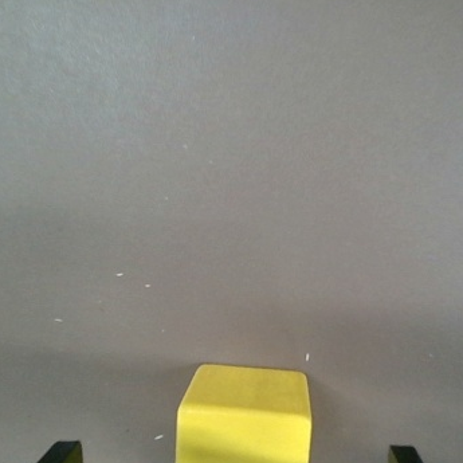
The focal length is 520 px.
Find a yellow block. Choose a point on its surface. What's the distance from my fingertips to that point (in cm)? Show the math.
Where the fingertips would meet: at (240, 458), depth ≈ 16.4 cm
Yellow block: at (246, 422), depth ≈ 18.4 cm
Forward = object depth - fingertip depth = 18.4 - 16.4 = 2.0 cm
Right of the fingertips ≈ 0.1 cm
Down from the fingertips ≈ -0.6 cm
Total distance = √(forward² + right² + down²) = √(2.0² + 0.1² + (-0.6)²) = 2.1 cm
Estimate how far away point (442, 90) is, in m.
0.217
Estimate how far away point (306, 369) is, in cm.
23.5
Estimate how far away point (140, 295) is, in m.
0.230
